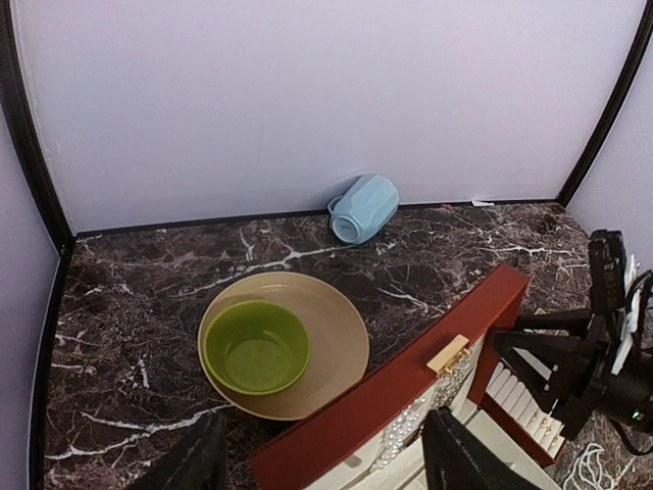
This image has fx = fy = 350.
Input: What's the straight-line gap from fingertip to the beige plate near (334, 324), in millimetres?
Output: approx 343 mm
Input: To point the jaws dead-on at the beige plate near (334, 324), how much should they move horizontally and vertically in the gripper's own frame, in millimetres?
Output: Shift 16 mm to the right and 177 mm down.
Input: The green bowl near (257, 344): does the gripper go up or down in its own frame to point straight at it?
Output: For pointing at the green bowl near (257, 344), the required vertical shift in the tool frame is down.
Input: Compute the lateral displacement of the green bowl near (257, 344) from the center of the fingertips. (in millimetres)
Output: 74 mm to the left, approximately.
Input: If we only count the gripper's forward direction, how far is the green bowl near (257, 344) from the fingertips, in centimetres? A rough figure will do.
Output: 25 cm in the pointing direction.
